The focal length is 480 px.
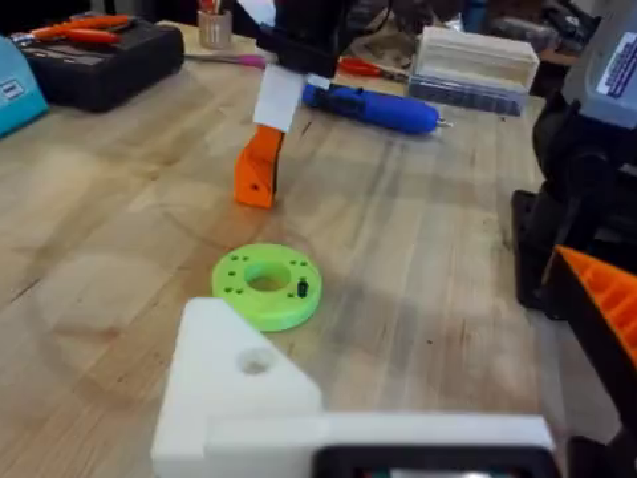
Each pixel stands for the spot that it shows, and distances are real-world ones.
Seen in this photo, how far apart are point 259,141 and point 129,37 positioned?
366mm

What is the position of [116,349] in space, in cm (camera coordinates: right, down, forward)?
(-14.2, 7.8, 34.0)

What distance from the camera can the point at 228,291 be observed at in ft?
1.224

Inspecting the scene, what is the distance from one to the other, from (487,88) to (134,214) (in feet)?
1.965

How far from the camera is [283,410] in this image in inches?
3.75

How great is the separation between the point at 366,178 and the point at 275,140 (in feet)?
0.513

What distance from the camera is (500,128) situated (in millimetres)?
751

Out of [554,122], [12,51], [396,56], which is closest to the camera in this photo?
[554,122]

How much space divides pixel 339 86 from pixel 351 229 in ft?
0.990

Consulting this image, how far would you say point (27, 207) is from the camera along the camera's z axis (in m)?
0.459

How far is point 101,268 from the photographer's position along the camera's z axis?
40.4cm

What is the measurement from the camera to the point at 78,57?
613 millimetres

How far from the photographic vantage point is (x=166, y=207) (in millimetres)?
483

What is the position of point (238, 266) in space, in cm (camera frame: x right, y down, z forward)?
(-6.6, 2.2, 39.6)

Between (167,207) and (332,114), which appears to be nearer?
(167,207)

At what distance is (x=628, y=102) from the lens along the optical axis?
35.3 cm

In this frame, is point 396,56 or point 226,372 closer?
point 226,372

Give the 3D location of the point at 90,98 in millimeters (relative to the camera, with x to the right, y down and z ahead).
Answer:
(-288, -177, 619)

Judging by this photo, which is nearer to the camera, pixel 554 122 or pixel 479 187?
pixel 554 122

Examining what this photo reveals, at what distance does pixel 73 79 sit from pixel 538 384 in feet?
2.002

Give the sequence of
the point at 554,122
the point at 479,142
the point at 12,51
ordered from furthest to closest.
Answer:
1. the point at 479,142
2. the point at 12,51
3. the point at 554,122

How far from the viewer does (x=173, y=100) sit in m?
0.693

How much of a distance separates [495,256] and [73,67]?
1.774ft
